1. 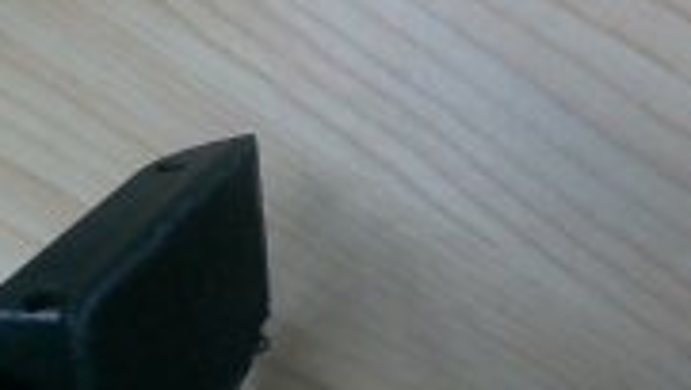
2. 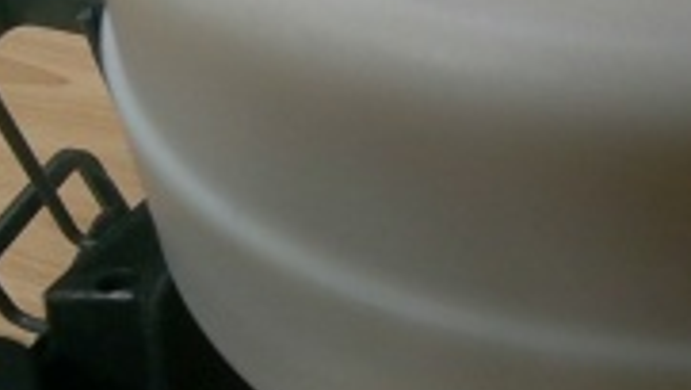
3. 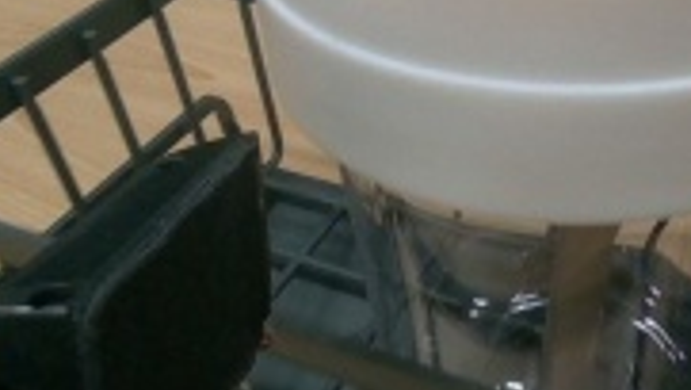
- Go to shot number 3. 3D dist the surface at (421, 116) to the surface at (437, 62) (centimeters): 0.6
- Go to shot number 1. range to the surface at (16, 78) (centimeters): 13.5
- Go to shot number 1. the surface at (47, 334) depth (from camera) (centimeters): 6.5
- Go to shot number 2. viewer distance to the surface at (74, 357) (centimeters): 7.6
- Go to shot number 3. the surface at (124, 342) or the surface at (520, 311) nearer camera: surface at (124, 342)
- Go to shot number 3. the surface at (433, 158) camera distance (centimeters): 8.5
